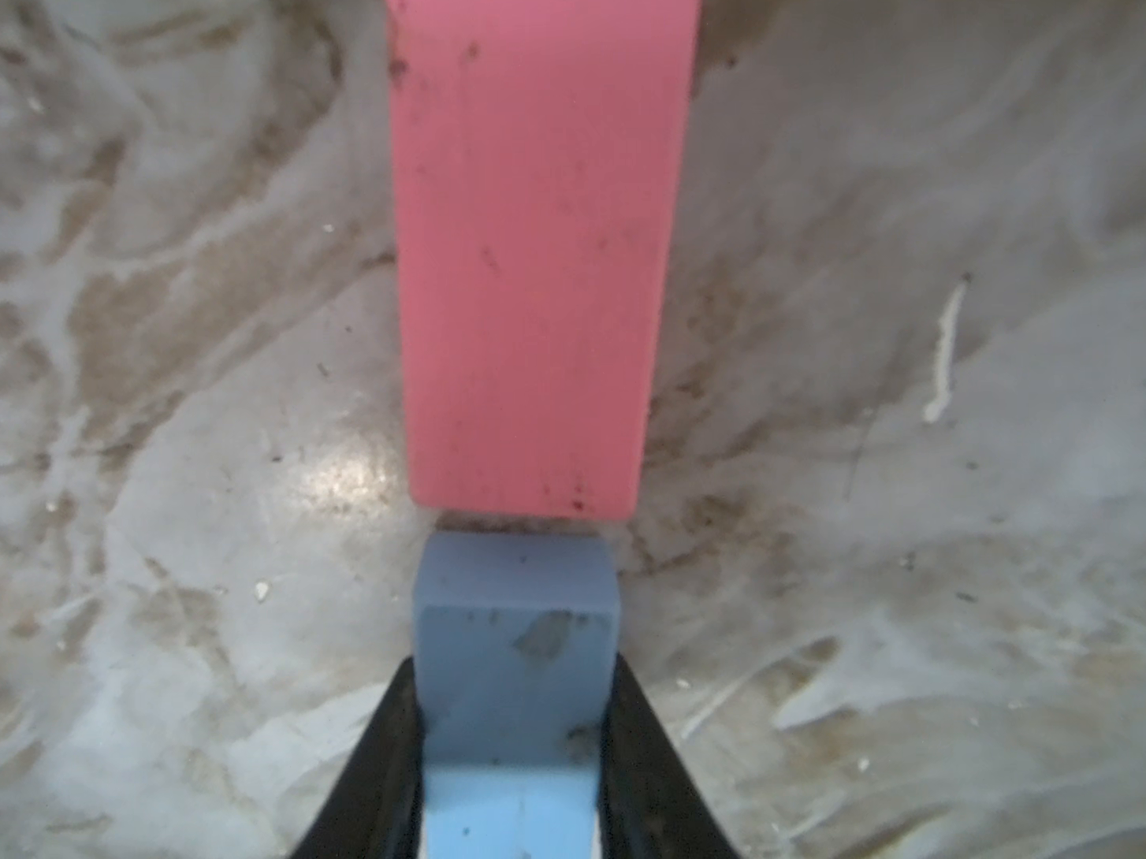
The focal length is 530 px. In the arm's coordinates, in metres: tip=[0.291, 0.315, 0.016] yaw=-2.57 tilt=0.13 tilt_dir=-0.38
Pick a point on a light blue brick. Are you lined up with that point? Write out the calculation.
Light blue brick: at (515, 652)
Going straight down, the gripper lands at: (517, 684)
Gap right in the picture ~ 0.001 m
Gap up in the picture ~ 0.022 m
Picture right, in the arm's axes = (cos(yaw), sin(yaw)) = (cos(-2.57), sin(-2.57)) = (-0.841, -0.541)
Picture up, in the arm's axes = (-sin(yaw), cos(yaw)) = (0.541, -0.841)
Move = gap right * picture right + gap up * picture up = 0.001 * (-0.841, -0.541) + 0.022 * (0.541, -0.841) = (0.011, -0.019) m
Target = tip + move = (0.291, 0.315) + (0.011, -0.019) = (0.302, 0.296) m
Distance to move = sqrt(0.011**2 + (-0.019)**2) = 0.022 m
Lined up (within 0.02 m)? 0.022 >= 0.02, so no
